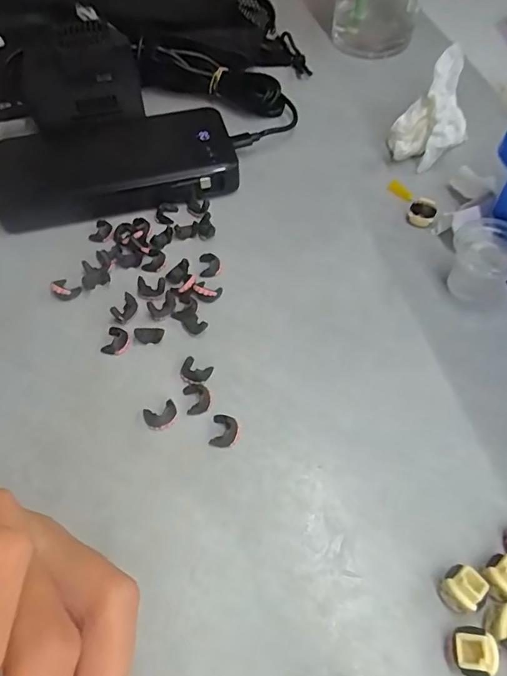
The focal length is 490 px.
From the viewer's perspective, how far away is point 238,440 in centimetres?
23.5

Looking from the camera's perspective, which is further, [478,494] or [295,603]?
[478,494]

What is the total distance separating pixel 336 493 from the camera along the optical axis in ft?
0.729

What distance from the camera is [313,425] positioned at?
24.0 cm

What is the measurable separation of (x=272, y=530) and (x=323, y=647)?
0.047 metres

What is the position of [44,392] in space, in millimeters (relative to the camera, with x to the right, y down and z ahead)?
(-108, 28, 253)

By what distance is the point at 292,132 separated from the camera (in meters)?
0.362

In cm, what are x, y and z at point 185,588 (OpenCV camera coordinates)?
(-2.8, 10.3, 20.0)

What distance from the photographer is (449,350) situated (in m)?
0.261

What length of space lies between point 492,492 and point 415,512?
37mm

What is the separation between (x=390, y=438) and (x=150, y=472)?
115 mm

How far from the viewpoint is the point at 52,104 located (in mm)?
344

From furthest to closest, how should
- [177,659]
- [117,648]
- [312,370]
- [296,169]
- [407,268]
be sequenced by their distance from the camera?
[296,169]
[407,268]
[312,370]
[177,659]
[117,648]

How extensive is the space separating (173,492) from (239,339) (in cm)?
8.9

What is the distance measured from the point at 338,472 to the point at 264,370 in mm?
64

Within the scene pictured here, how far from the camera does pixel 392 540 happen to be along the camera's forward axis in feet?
0.690

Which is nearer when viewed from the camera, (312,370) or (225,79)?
(312,370)

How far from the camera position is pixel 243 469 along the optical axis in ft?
0.754

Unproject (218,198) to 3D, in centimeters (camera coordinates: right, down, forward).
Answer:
(-2.4, -9.4, 32.9)

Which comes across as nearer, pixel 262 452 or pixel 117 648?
pixel 117 648

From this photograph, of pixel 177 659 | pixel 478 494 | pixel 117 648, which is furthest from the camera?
pixel 478 494

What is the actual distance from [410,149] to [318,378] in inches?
7.59

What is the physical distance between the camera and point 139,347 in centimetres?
26.6
